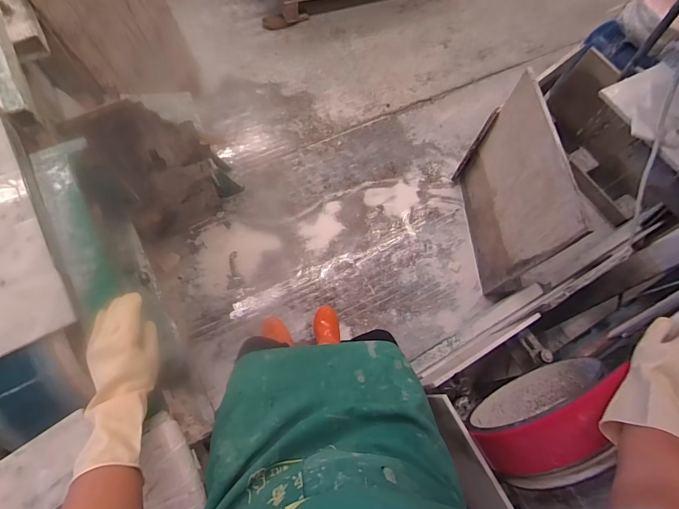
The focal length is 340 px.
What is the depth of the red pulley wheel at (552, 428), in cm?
62.7
